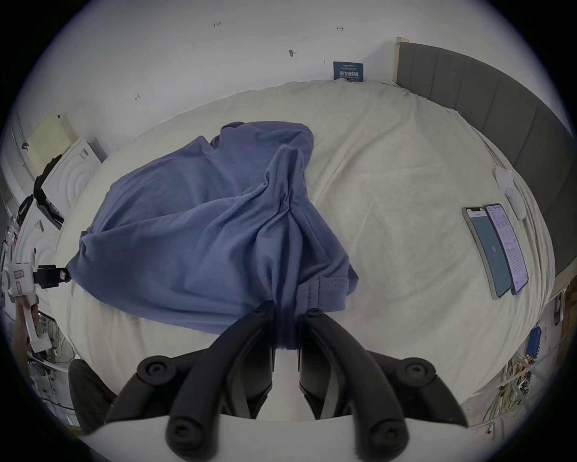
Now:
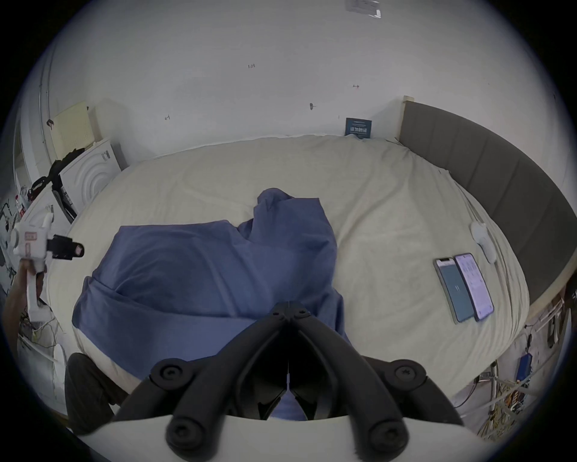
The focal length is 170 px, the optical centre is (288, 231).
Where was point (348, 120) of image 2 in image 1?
[336, 64]
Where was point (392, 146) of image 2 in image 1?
[389, 87]
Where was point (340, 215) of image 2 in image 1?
[330, 151]
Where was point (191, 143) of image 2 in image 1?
[166, 115]
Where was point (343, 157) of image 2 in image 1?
[331, 95]
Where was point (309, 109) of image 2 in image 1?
[289, 56]
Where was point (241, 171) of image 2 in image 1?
[209, 126]
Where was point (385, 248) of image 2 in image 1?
[398, 191]
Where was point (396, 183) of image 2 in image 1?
[400, 117]
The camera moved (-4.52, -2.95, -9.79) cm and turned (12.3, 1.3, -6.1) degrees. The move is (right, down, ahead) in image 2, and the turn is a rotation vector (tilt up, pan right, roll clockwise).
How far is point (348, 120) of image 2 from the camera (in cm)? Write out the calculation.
In image 1: (336, 64)
Lens distortion: too large to triangulate
Depth ≈ 88.3 cm
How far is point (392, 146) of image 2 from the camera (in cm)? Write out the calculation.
In image 1: (389, 87)
Lens distortion: too large to triangulate
Depth ≈ 75.0 cm
